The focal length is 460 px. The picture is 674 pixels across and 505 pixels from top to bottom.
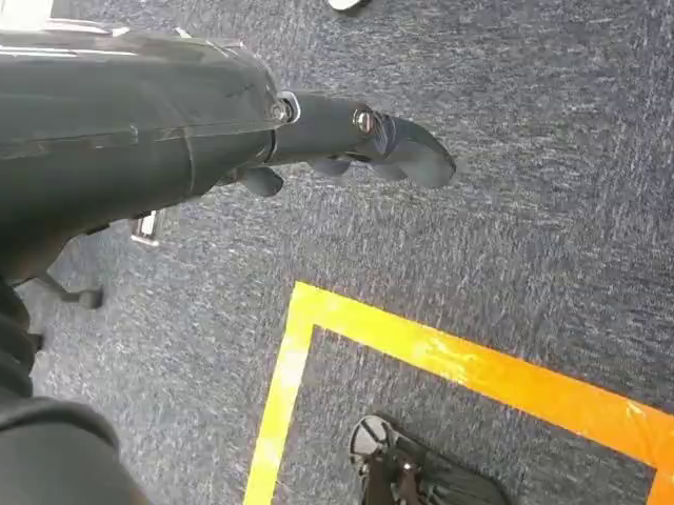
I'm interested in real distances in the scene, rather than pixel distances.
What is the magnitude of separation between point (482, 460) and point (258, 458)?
0.382 m

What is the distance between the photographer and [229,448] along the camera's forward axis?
0.803 meters

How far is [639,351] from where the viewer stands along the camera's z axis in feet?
1.571

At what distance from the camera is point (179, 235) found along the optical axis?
0.931 meters

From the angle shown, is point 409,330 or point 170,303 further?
point 170,303

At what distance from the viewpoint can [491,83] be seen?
1.946 ft

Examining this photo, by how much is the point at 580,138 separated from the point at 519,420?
33.3 cm

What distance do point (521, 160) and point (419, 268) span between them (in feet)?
0.609

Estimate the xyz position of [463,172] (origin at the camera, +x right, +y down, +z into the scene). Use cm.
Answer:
(16.4, -10.5, 60.1)

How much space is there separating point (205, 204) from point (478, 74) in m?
0.545

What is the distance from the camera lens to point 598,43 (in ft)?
1.740

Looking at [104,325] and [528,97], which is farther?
[104,325]

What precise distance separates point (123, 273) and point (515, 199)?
859mm

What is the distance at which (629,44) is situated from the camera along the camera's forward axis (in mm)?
514

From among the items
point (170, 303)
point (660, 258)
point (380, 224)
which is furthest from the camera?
point (170, 303)

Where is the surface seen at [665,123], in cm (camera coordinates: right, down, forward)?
(34.3, -13.5, 48.8)

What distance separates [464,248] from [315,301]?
0.820ft

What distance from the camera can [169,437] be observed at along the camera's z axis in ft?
2.950

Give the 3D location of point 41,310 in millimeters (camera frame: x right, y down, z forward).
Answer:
(-828, 164, 1245)

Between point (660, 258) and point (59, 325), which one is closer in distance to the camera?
point (660, 258)

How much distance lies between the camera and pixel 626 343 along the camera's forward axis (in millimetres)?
485

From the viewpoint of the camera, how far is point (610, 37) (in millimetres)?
525

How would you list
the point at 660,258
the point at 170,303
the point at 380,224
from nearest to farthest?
the point at 660,258
the point at 380,224
the point at 170,303
